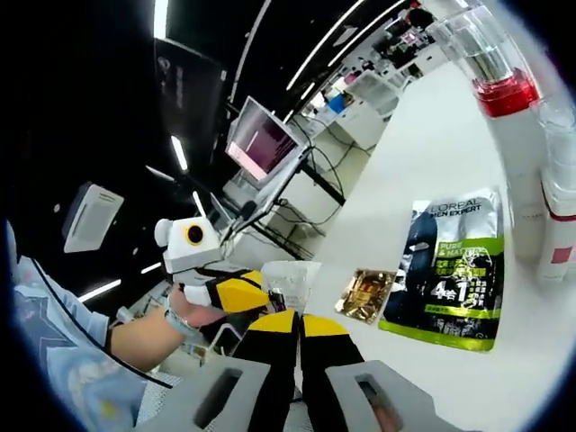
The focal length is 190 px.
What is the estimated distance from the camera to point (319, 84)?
13.226 ft

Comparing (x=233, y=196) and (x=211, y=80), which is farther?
(x=233, y=196)

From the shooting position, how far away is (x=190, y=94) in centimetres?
43.0

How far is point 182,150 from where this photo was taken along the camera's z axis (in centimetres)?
257.1

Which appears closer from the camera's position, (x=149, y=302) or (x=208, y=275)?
(x=208, y=275)

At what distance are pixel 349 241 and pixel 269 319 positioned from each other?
23.3 cm

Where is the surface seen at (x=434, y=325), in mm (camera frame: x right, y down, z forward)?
(108, 81, 109)

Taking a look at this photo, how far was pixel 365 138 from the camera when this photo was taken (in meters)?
2.41

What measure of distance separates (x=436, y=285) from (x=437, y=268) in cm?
1.7

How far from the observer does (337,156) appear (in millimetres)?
3161

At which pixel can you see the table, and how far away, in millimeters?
(423, 152), 270 millimeters

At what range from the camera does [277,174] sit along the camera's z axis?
637 millimetres

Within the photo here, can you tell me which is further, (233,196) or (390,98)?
(233,196)

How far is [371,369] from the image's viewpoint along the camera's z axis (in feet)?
0.16

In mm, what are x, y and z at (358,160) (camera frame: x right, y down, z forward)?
(882, -971, 2667)

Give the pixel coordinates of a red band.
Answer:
[555,216]

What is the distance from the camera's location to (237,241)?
1.58 metres

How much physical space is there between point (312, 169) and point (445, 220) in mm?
615

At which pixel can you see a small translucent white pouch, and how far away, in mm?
(286,286), 131 mm

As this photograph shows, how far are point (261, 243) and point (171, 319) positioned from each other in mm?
1454
